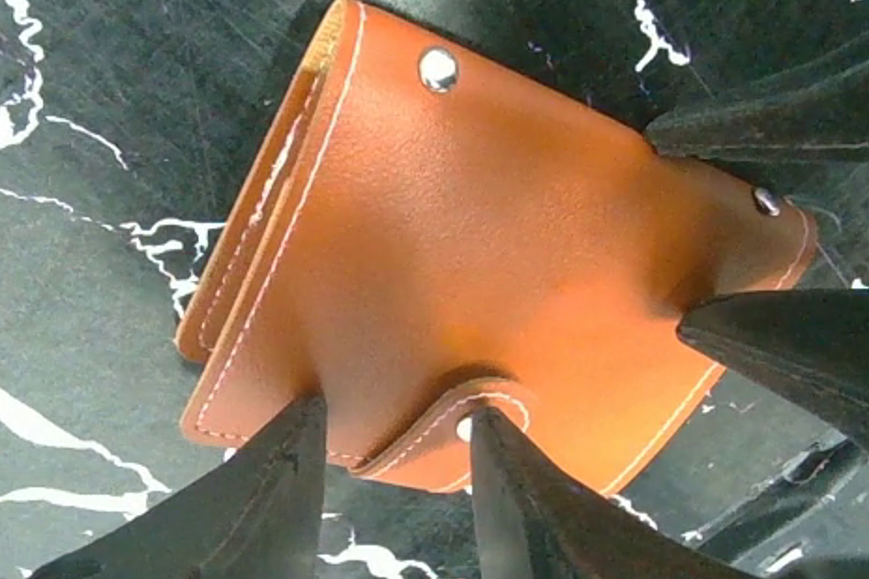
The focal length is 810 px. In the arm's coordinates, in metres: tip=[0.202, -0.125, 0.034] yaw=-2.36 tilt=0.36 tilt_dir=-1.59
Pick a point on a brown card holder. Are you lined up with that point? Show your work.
Brown card holder: at (471, 250)
Where the gripper would land: (388, 408)
Error right in the picture: about 0.015 m
Error up in the picture: about 0.032 m
Picture right, in the arm's axes = (cos(yaw), sin(yaw)) = (cos(-2.36), sin(-2.36)) = (-0.710, -0.704)
Picture up, in the arm's axes = (-sin(yaw), cos(yaw)) = (0.704, -0.710)
Move = error right * picture right + error up * picture up = 0.015 * (-0.710, -0.704) + 0.032 * (0.704, -0.710) = (0.012, -0.033) m
Target = tip + move = (0.202, -0.125) + (0.012, -0.033) = (0.214, -0.158) m
Distance to move = sqrt(0.012^2 + (-0.033)^2) = 0.035 m
Lined up (within 0.02 m)? 0.035 >= 0.02, so no
